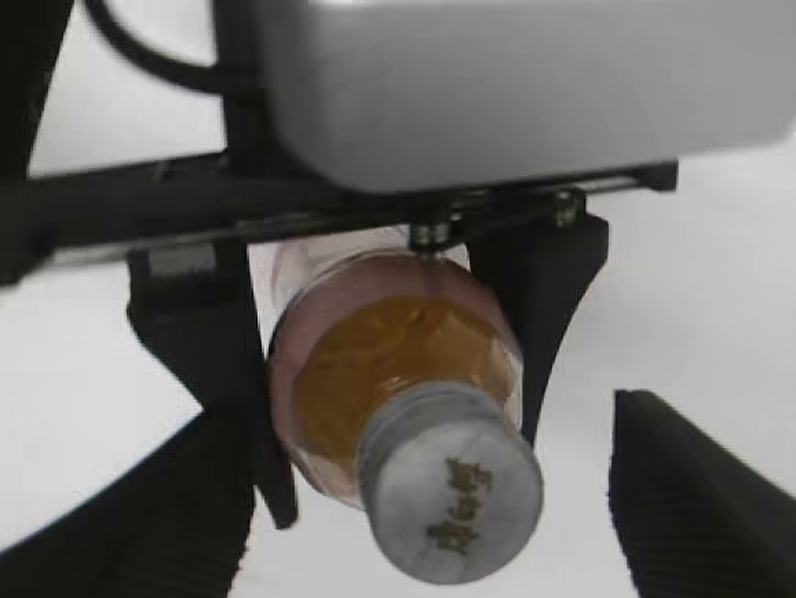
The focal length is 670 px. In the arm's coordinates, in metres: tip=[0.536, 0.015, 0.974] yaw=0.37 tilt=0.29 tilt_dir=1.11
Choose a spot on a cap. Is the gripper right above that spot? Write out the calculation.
Cap: at (451, 481)
Where the gripper would land: (437, 446)
Error right in the image ≈ -0.002 m
Error up in the image ≈ 0.002 m
Image right, in the arm's axes = (cos(yaw), sin(yaw)) = (cos(0.37), sin(0.37)) = (0.932, 0.362)
Image up, in the arm's axes = (-sin(yaw), cos(yaw)) = (-0.362, 0.932)
Move = error right · image right + error up · image up = -0.002 · (0.932, 0.362) + 0.002 · (-0.362, 0.932) = (-0.003, 0.001) m
Goal = tip + move = (0.536, 0.015) + (-0.003, 0.001) = (0.533, 0.016) m
Distance to move = √((-0.003)² + 0.001²) = 0.003 m
Lined up (within 0.02 m)? 0.003 < 0.02, so yes
